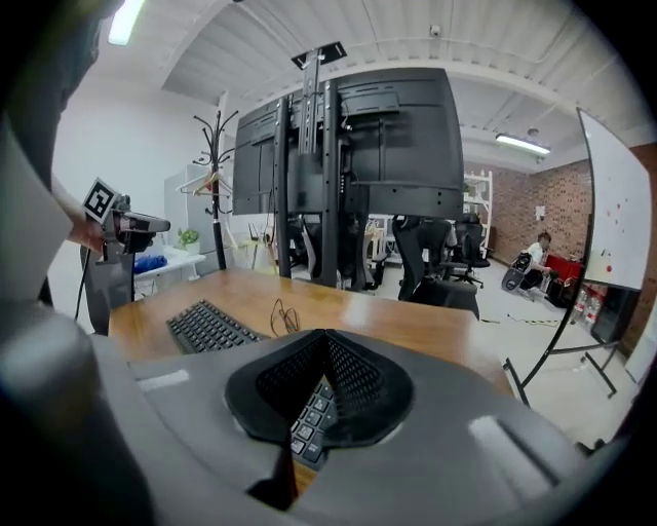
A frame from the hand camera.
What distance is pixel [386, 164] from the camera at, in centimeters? 48.4
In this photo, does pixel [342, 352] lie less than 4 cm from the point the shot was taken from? No.
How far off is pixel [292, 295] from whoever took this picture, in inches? 19.1
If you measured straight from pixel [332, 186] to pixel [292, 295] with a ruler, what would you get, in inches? 14.6
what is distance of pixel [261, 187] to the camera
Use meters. 0.733
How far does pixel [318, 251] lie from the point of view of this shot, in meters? 1.249
